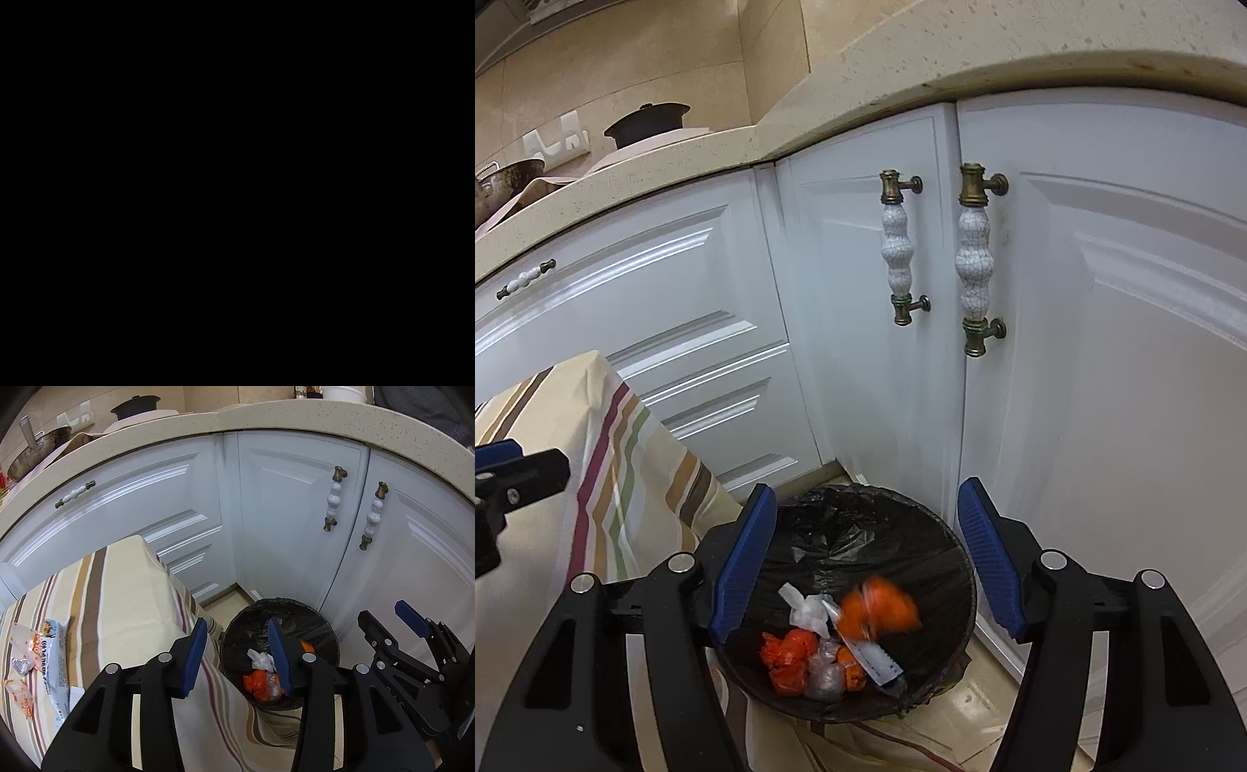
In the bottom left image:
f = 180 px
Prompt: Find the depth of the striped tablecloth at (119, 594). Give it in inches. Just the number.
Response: 7.6

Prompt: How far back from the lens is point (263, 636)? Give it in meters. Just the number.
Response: 0.455

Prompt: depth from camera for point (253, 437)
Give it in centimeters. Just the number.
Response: 33.3

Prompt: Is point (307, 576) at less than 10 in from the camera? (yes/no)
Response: no

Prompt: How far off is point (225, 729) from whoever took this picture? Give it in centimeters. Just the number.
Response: 14.0

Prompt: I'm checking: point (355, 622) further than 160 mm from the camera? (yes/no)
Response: yes

